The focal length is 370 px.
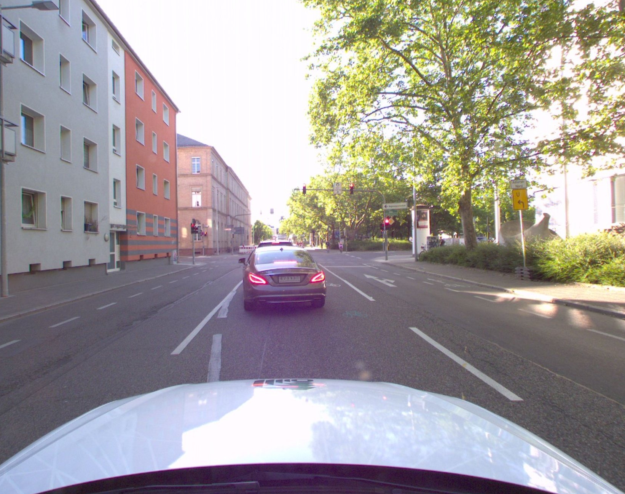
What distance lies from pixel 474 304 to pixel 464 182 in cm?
1196

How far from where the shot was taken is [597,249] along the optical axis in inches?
469

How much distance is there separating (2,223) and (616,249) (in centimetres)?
1830

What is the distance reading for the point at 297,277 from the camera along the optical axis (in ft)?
25.5

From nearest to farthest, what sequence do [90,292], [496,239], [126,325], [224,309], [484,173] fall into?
[126,325] → [224,309] → [90,292] → [496,239] → [484,173]

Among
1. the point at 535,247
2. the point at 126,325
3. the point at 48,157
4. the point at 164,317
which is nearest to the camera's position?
the point at 126,325

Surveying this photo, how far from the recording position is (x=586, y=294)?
10.0 metres

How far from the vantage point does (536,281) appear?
13005 mm

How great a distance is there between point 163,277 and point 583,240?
16831mm

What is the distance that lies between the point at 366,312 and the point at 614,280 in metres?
7.29

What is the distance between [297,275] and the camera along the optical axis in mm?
7726

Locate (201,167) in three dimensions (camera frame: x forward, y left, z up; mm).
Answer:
(45209, 14128, 9954)

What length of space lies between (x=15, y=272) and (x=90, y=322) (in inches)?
235

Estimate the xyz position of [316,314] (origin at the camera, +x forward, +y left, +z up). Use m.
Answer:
(7.77, -0.04, -1.38)

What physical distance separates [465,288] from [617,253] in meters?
4.20

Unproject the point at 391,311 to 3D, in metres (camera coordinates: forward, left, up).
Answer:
(8.12, -1.63, -1.35)

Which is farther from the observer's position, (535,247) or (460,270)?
(460,270)

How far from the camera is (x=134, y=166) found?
20.2 m

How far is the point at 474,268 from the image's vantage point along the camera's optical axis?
18.0m

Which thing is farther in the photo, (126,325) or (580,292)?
(580,292)

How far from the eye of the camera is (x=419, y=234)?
30786 mm

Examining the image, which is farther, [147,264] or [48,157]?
[147,264]

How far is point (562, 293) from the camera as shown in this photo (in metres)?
10.4
